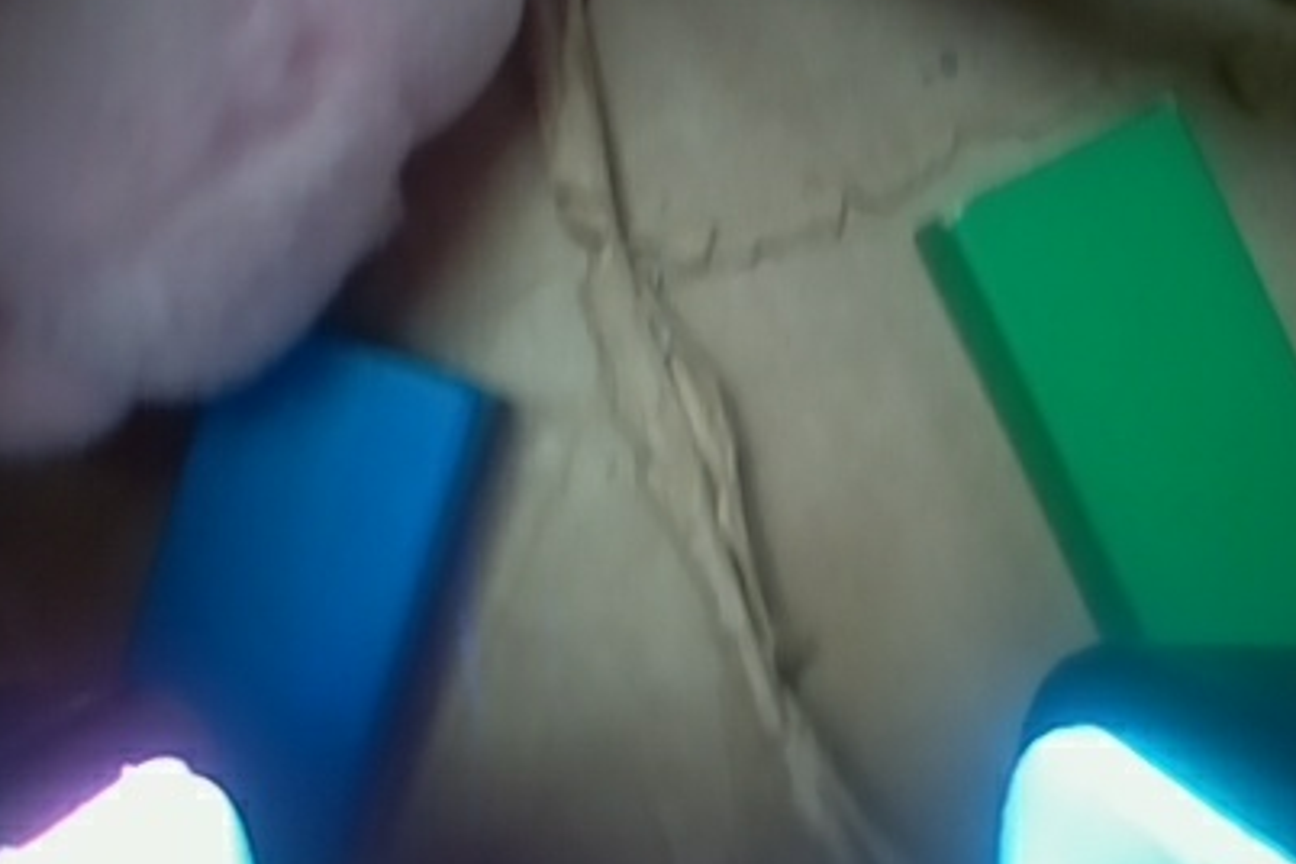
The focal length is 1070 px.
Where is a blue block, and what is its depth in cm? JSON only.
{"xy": [330, 475], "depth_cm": 13.3}
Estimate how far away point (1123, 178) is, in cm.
12.8
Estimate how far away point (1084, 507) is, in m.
0.128
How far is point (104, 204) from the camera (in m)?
0.102
